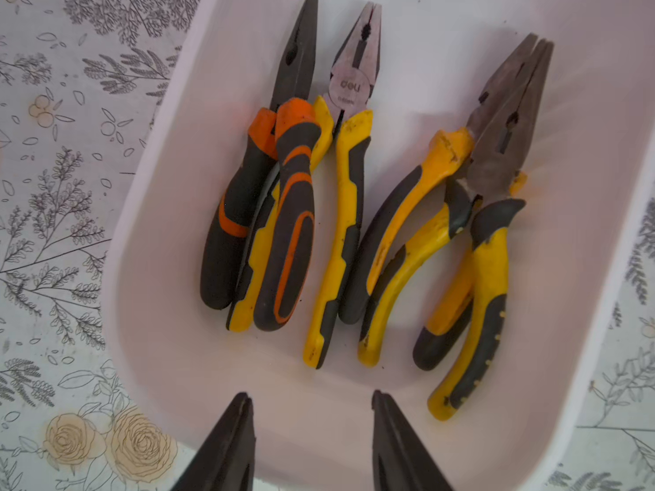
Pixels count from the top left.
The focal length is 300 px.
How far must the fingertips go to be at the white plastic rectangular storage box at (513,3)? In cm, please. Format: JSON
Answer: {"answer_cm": 21.1}
